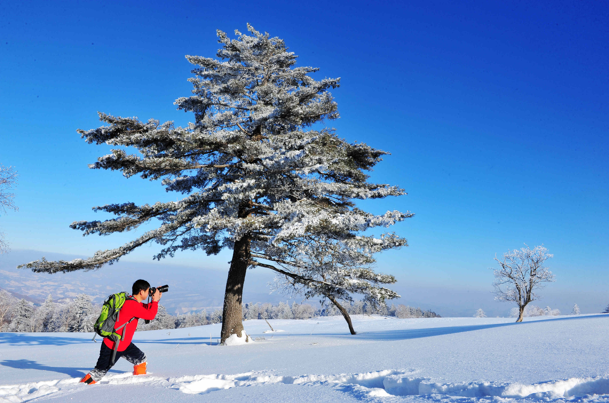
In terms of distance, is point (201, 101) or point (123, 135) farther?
point (201, 101)

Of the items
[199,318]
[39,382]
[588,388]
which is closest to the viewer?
[588,388]

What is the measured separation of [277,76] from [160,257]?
26.0 feet

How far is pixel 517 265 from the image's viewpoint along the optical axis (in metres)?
19.4

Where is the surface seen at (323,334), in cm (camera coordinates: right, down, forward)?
(95, 671, 1531)

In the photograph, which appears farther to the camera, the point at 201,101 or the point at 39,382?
the point at 201,101

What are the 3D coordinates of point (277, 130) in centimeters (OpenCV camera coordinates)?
(-100, -258, 1107)

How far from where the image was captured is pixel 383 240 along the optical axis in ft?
27.9

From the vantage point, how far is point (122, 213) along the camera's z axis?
9.60 m

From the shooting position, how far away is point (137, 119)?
8.56m

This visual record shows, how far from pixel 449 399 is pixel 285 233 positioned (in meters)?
5.20

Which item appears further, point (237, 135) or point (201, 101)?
point (201, 101)

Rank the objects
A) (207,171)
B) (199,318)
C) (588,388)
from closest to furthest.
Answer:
1. (588,388)
2. (207,171)
3. (199,318)

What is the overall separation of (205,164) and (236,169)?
43.9 inches

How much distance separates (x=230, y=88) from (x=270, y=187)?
4188 millimetres

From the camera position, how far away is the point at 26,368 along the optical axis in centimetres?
596

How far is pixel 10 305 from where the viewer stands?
135 feet

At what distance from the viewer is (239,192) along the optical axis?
848cm

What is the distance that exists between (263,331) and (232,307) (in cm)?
1044

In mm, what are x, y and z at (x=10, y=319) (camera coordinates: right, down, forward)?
(-42876, 17267, 44219)

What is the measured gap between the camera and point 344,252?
842 cm

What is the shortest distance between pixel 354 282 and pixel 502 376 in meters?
5.79

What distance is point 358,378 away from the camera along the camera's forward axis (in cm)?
303
